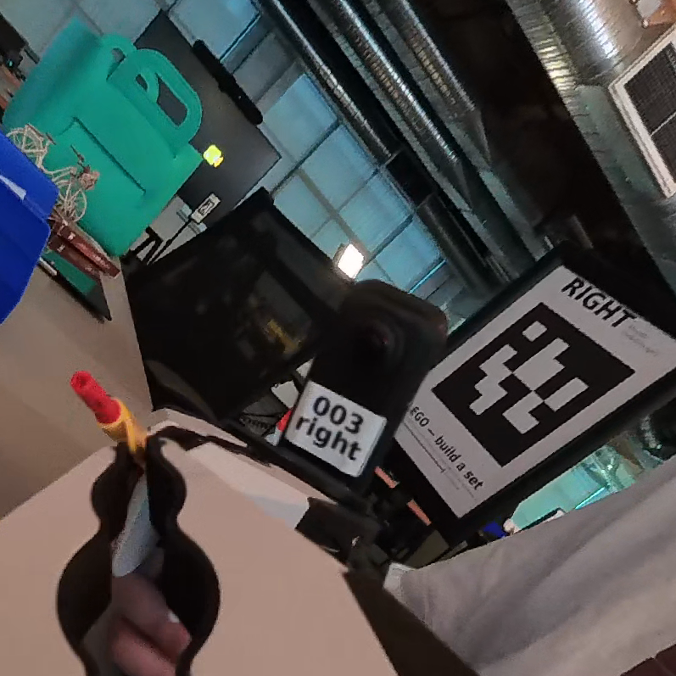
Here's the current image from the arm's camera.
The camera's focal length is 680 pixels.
What is the distance between the camera and the spot at pixel <655, 166>?

I'd estimate 420.9 centimetres.

Find the difference in distance from the camera, the spot at pixel <377, 459> versus the spot at pixel <384, 650>.

22.9 centimetres, approximately.

Which sits further from the lens, the spot at pixel <106, 628> or the spot at pixel <44, 429>?

The spot at pixel <44, 429> is farther.

distance from camera to the spot at pixel <531, 666>?

Somewhere near 33.4 centimetres.

Compute the norm of the vector from the spot at pixel <106, 628> to the spot at pixel <531, 666>.

That's roughly 20.6 centimetres.

The spot at pixel <44, 429> is how far from the spot at pixel <384, 650>?

Roughly 42.1 centimetres.

